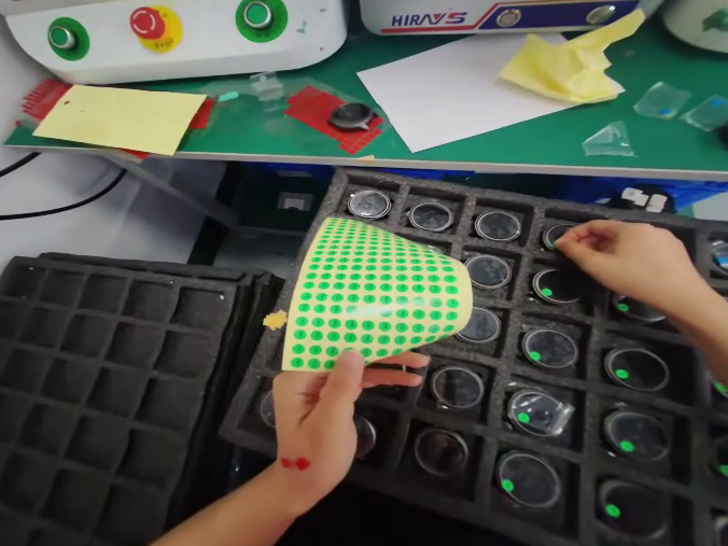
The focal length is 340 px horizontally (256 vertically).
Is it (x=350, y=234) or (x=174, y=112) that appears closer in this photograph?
(x=350, y=234)

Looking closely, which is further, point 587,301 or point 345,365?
point 587,301

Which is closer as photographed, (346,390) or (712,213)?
(346,390)

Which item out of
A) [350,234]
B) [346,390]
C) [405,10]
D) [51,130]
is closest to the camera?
[346,390]

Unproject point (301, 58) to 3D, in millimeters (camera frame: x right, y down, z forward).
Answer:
(-70, -319, 342)

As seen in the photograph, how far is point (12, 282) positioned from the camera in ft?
1.476

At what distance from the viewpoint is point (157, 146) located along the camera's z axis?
34.3cm

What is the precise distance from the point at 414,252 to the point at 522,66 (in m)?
0.278

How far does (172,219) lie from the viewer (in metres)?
0.795

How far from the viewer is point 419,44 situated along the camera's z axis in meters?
0.363

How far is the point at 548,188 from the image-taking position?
2.509ft

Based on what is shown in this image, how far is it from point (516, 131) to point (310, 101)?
222 mm

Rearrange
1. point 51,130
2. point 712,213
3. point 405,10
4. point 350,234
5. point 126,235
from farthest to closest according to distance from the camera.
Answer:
point 712,213 > point 126,235 > point 51,130 > point 405,10 > point 350,234

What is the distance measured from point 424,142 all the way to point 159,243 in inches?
28.24

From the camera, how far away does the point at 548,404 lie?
326 mm

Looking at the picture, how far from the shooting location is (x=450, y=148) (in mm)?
326

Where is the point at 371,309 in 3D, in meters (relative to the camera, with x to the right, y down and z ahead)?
(0.003, 0.029, 0.218)

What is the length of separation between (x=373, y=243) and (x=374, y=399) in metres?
0.183

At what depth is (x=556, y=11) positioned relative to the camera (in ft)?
1.172

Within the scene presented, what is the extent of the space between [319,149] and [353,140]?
3.7 centimetres

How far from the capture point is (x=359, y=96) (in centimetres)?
35.0

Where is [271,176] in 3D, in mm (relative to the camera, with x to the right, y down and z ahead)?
(-256, -351, 890)

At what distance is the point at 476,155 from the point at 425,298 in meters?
0.208
